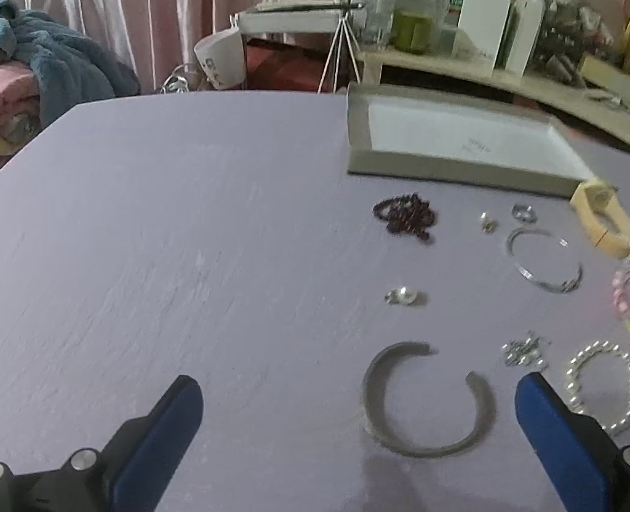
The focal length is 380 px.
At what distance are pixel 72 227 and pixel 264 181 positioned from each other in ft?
0.582

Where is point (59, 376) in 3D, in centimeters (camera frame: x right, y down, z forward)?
(-15.8, 6.9, 18.3)

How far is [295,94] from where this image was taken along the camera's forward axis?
1.588ft

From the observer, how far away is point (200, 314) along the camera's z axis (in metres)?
0.221

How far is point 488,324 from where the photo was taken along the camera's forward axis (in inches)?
8.45

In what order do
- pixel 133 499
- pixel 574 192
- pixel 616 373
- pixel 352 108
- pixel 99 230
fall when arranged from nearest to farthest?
pixel 133 499, pixel 616 373, pixel 99 230, pixel 574 192, pixel 352 108

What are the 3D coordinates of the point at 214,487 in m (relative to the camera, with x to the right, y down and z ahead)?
(-0.050, 0.106, 0.148)

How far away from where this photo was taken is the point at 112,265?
0.820ft

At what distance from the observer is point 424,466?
155 mm

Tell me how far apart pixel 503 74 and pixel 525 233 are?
0.654 metres

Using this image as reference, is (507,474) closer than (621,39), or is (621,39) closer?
(507,474)

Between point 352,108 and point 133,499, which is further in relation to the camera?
point 352,108

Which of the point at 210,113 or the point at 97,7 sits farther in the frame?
the point at 97,7

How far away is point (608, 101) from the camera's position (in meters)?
0.729

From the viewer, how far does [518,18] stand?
2.199 ft

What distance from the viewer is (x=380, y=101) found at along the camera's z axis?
1.500ft

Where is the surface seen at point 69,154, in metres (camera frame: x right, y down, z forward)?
(-0.302, -0.125, 0.380)

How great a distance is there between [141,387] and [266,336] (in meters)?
0.078

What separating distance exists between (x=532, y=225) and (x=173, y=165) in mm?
337

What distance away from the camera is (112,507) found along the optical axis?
0.055 m

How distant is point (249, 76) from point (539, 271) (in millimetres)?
696

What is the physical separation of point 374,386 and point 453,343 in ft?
0.181

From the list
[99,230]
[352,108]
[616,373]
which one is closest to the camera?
[616,373]
